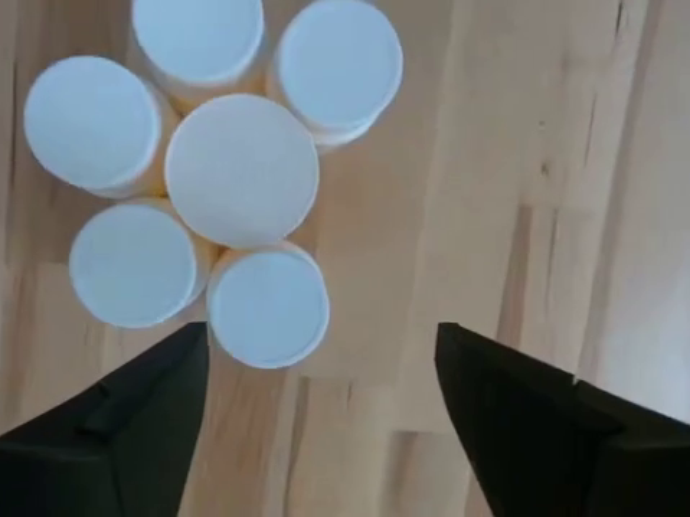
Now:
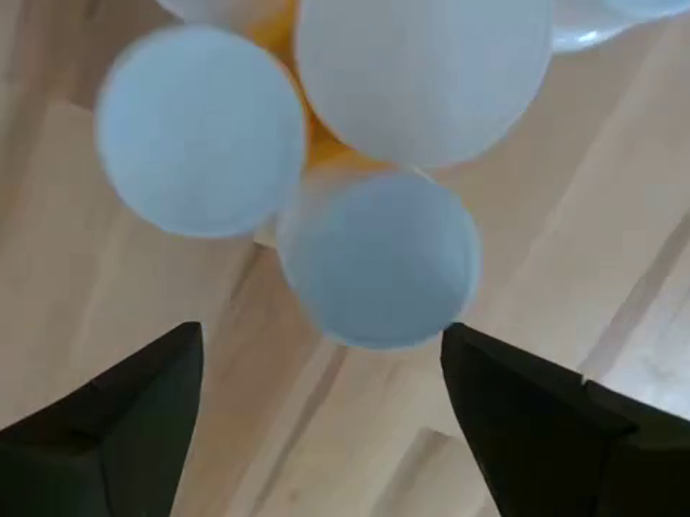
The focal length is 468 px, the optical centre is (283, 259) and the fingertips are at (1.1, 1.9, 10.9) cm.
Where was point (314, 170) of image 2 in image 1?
[215, 266]
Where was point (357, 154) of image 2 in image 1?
[233, 249]
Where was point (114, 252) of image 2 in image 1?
[107, 361]
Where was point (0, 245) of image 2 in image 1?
[26, 381]
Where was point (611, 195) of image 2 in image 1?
[458, 208]
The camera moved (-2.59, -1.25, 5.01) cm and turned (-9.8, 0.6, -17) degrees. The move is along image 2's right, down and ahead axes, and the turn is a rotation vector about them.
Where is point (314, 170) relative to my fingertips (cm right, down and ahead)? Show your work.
Same point in image 1: (215, 266)
Lens distortion: small
Corrected for the turn = (215, 266) rotated by (9.8, -0.6, 17) degrees = (222, 165)
Shift in x = 222 - 314 = -92 px
Pixels from centre = 222 - 283 = -61 px
Depth = (focal length * move right - pixels from centre * move ahead) / shift = (468 * (-2.59) - (-61) * 5.01) / (-92) = (-1212.12 - (-305.61)) / (-92) = -906.51 / (-92) = 9.9 cm
Right of the camera = (x - centre x) * depth / focal length = (314 - 283) * 9.9 / 468 = 0.7 cm
Down from the camera = (y - centre y) * depth / focal length = (170 - 259) * 9.9 / 468 = -1.9 cm
From the fingertips = (right, down, depth) - fingertips = (0.7, -1.9, 9.9) - (1.1, 1.9, 10.9) = (-0.4, -3.8, -1.0) cm
Between the fingers? no
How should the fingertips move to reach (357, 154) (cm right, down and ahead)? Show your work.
Same point in image 1: (233, 249)
Lens distortion: small
Corrected for the turn = (233, 249) rotated by (9.8, -0.6, 17) degrees = (244, 154)
Shift in x = 244 - 357 = -113 px
Pixels from centre = 244 - 283 = -39 px
Depth = (focal length * move right - pixels from centre * move ahead) / shift = (468 * (-2.59) - (-39) * 5.01) / (-113) = (-1212.12 - (-195.39)) / (-113) = -1016.73 / (-113) = 9.0 cm
Right of the camera = (x - centre x) * depth / focal length = (357 - 283) * 9.0 / 468 = 1.4 cm
Down from the camera = (y - centre y) * depth / focal length = (154 - 259) * 9.0 / 468 = -2.0 cm
From the fingertips = (right, down, depth) - fingertips = (1.4, -2.0, 9.0) - (1.1, 1.9, 10.9) = (0.3, -3.9, -1.9) cm
Between the fingers? no
